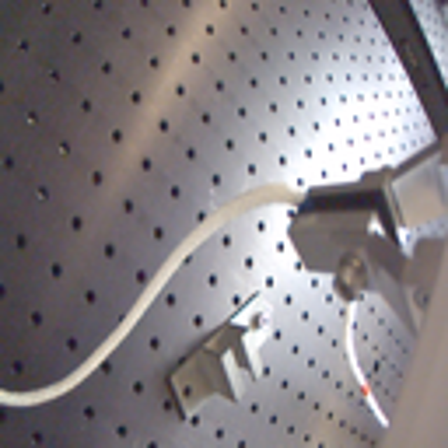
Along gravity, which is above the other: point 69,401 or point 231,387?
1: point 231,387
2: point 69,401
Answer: 1
